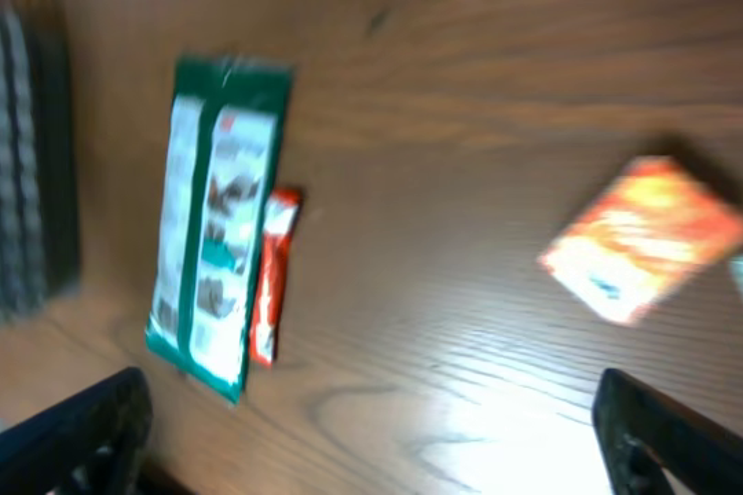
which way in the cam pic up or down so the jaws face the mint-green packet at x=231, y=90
up
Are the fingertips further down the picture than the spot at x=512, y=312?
yes
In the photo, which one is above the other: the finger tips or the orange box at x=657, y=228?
the orange box at x=657, y=228
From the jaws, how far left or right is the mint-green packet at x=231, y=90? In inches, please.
left: 4.6
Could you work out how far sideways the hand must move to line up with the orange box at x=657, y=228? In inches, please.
right: 5.4
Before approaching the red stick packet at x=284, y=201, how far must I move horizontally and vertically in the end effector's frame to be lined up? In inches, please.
left: 2.7 / down: 1.7
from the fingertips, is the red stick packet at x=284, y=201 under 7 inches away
no
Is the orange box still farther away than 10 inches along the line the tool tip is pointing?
no
